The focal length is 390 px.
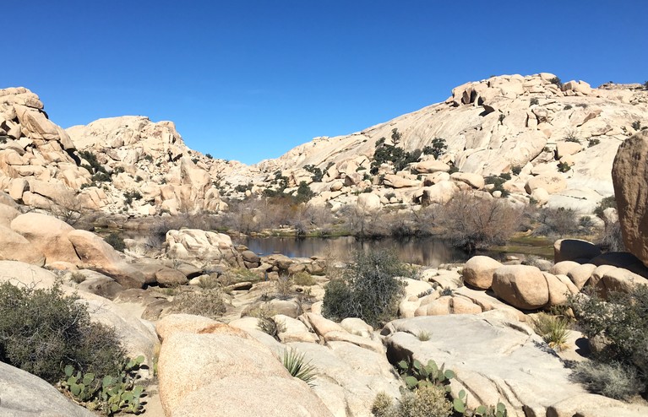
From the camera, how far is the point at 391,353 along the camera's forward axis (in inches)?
370

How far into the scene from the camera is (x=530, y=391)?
6918mm

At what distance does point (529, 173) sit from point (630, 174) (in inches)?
1968

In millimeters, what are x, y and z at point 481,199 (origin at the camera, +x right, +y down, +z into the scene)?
(15796, -892, 39344)

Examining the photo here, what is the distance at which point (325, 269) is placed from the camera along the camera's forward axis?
2617 centimetres

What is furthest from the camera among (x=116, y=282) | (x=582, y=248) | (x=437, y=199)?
(x=437, y=199)

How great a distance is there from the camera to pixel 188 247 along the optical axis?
28531mm

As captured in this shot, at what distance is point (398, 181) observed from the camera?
59.7 meters

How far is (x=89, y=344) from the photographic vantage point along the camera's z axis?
22.9ft

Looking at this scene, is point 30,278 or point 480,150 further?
point 480,150

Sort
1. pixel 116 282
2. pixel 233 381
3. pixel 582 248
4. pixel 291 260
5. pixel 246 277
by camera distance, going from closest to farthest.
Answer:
pixel 233 381 → pixel 582 248 → pixel 116 282 → pixel 246 277 → pixel 291 260

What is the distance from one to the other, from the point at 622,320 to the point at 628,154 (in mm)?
5115

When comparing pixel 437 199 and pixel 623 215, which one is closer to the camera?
pixel 623 215

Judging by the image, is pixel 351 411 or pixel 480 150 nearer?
pixel 351 411

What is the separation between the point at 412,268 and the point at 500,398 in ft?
45.4

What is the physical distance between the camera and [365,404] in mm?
6641

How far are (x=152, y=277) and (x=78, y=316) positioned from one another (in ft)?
44.0

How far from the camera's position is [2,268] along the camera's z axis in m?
10.5

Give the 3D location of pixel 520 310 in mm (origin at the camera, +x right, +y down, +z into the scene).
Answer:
(6188, 3200, 12305)

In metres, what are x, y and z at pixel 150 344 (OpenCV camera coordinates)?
(-3.66, 2.88, 8.27)

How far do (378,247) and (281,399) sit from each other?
3228 centimetres

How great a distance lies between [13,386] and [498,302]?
40.1ft

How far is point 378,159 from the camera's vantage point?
76.2 meters
